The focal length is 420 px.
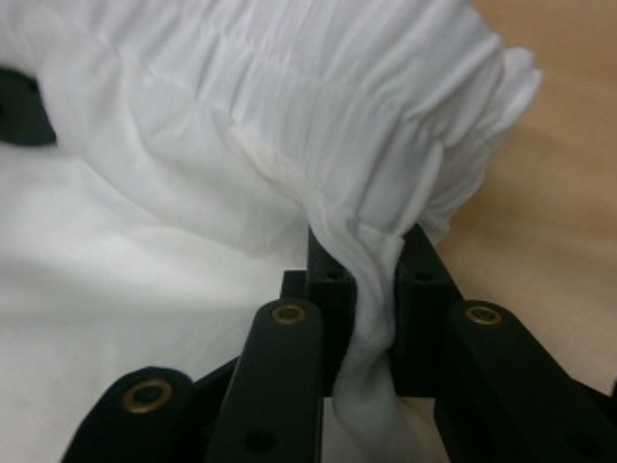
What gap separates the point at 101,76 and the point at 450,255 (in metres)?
0.11

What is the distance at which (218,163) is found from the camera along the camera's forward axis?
0.354 feet

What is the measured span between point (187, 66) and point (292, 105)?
0.125 ft

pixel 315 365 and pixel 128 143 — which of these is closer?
pixel 315 365

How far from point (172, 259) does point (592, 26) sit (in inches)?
6.62

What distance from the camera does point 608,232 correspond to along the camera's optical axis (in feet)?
0.38

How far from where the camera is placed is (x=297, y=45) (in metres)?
0.10

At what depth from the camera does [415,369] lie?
2.99 inches

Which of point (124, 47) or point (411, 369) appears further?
point (124, 47)

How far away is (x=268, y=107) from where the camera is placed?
0.325 ft

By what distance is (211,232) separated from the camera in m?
0.11

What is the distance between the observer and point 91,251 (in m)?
0.11

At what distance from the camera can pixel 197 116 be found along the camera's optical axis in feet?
0.37

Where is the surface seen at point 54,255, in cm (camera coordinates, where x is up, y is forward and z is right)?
(-0.7, 11.6, -6.9)

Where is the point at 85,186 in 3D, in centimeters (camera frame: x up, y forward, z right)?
(1.4, 12.7, -6.7)

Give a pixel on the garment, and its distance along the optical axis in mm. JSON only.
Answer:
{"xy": [249, 99], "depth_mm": 103}

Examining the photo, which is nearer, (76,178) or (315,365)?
(315,365)
